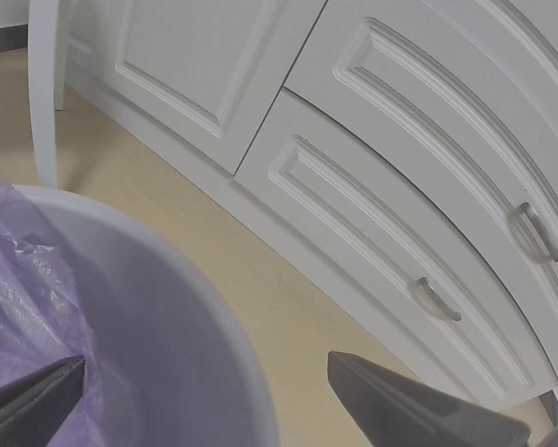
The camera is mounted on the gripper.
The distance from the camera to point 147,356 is 6.3 inches.
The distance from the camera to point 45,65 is 5.7 inches.
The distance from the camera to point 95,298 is 5.5 inches.
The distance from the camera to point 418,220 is 14.3 inches.
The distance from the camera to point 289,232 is 18.5 inches.
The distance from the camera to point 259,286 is 17.3 inches.
